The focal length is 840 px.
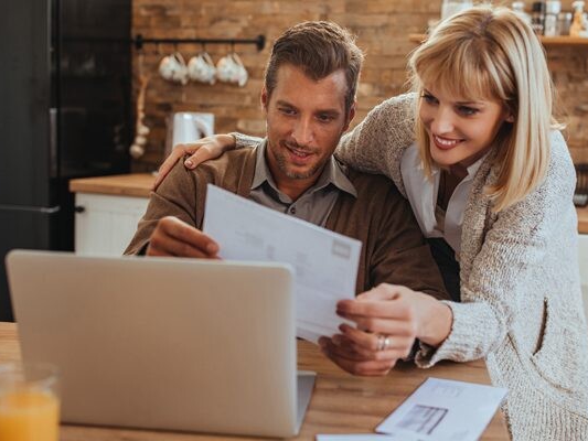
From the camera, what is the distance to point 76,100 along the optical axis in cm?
341

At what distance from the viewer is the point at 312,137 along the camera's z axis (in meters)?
1.75

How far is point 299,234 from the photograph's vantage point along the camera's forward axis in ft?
3.41

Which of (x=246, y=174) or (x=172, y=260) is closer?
(x=172, y=260)

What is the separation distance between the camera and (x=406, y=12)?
3380mm

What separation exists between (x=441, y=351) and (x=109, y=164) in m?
2.61

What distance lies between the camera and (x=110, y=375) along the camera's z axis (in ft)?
3.47

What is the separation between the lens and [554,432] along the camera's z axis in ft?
5.09

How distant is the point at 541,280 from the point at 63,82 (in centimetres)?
226

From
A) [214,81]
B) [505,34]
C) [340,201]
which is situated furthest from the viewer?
[214,81]

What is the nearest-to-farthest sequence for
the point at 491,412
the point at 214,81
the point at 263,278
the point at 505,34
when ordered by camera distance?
the point at 263,278 → the point at 491,412 → the point at 505,34 → the point at 214,81

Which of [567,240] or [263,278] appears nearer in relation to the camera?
[263,278]

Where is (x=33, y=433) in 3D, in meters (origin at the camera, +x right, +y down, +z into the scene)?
(-0.27, 0.22, 0.89)

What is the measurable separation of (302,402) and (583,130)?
2.38 metres

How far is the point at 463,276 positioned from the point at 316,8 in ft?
7.22

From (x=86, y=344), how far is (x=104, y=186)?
2.28m

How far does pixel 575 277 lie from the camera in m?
1.79

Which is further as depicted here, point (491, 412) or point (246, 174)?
point (246, 174)

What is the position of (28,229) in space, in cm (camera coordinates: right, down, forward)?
(-104, 4, 333)

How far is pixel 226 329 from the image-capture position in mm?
997

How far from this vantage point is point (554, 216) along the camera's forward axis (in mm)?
1553

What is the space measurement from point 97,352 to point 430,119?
84 centimetres

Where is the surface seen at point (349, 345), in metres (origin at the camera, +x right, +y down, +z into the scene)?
(0.08, 0.19, 1.24)
